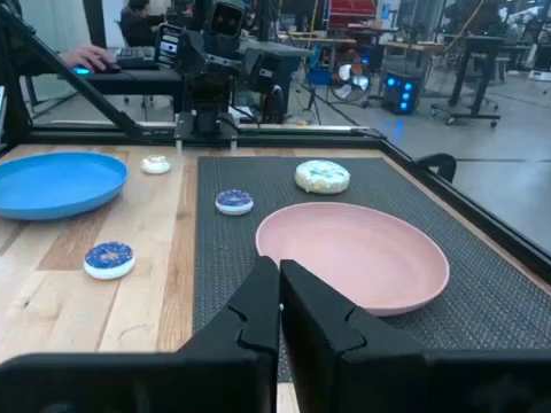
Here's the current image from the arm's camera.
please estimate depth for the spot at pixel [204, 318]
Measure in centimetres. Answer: 32.2 centimeters
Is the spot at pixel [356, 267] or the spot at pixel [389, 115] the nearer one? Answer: the spot at pixel [356, 267]
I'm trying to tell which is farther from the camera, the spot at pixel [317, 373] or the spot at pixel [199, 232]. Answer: the spot at pixel [199, 232]
